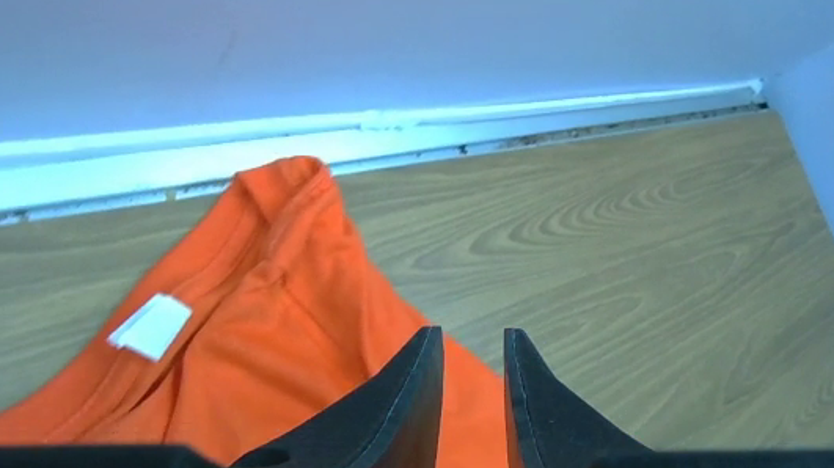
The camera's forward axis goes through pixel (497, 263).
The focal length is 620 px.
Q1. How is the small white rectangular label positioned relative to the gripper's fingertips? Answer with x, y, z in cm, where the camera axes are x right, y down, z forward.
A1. [-14.8, 0.7, 13.0]

